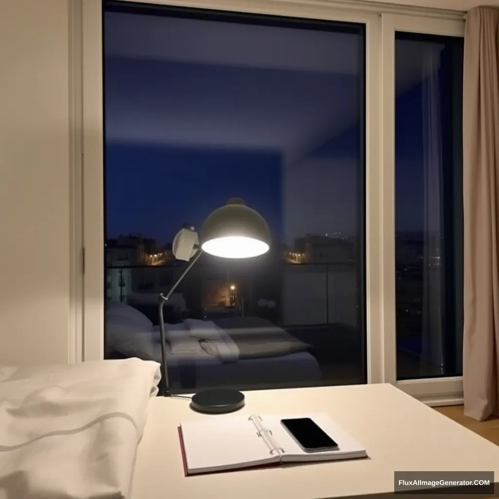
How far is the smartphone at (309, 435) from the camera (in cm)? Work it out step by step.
Edges: (280, 420), (338, 449)
Real size across the line of sight ≈ 16.1 cm
Apparent size = √((338 - 280)² + (449 - 420)²) = 65 px
Focal length ≈ 500 px
Depth = focal length × real size / apparent size = 500 × 16.1 / 65 = 123.8 cm
